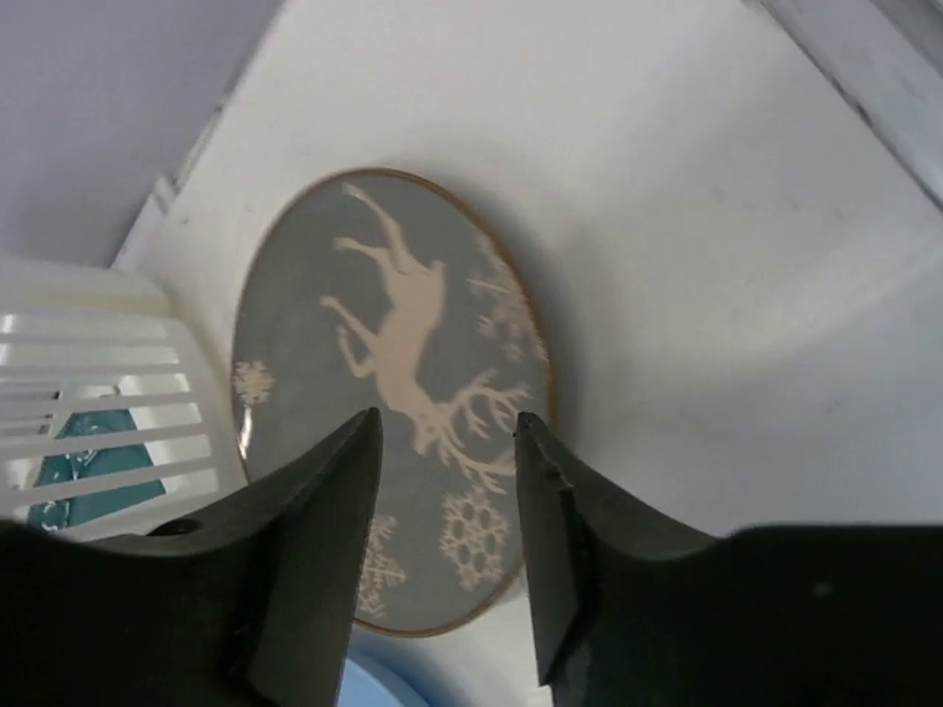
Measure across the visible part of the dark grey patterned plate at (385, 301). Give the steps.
Real span ≈ 22.1 cm
Edge pixels: (391, 171), (391, 632)
Span in the image = 632 − 171 = 461 px
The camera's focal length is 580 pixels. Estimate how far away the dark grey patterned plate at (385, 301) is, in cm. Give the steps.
Distance from the camera = focal length × real span / span in the image = 580 × 22.1 / 461 = 27.8 cm
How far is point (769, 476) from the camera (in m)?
0.189
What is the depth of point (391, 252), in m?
0.274
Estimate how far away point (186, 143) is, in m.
0.414
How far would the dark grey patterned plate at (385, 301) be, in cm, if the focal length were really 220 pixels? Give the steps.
Distance from the camera = focal length × real span / span in the image = 220 × 22.1 / 461 = 10.5 cm
